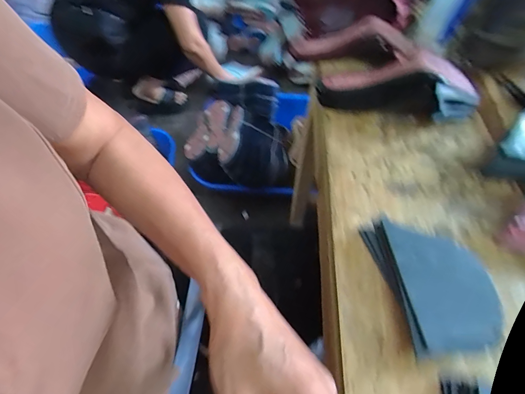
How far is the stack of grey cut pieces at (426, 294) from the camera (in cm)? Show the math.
Endpoints: (381, 216), (447, 355)
True span ≈ 15.2 cm
Apparent span = √((447 − 381)² + (355 − 216)²) = 154 px
Focal length ≈ 300 px
Depth = focal length × true span / apparent span = 300 × 15.2 / 154 = 29.6 cm
